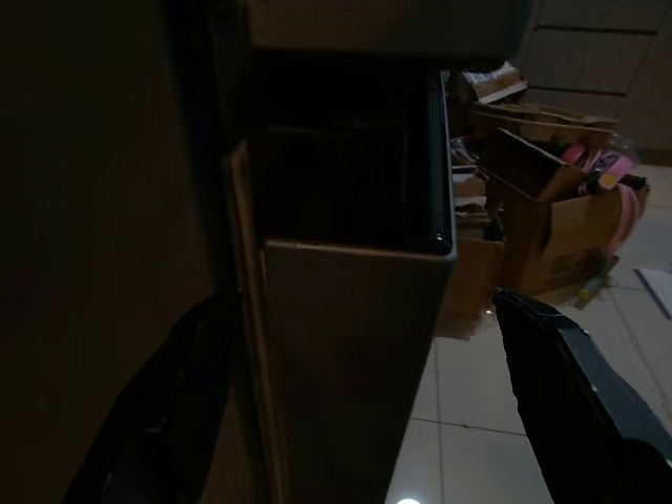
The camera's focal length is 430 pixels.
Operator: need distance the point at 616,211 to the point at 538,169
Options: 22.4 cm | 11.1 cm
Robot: 22.4 cm
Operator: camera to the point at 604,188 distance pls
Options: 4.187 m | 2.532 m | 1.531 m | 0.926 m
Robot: 0.926 m
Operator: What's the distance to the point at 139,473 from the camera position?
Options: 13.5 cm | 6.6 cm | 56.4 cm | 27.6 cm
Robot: 6.6 cm
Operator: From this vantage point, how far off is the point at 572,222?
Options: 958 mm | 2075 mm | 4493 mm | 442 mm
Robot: 958 mm
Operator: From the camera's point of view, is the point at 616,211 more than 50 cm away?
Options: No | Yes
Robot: Yes
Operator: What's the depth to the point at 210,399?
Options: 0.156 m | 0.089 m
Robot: 0.089 m
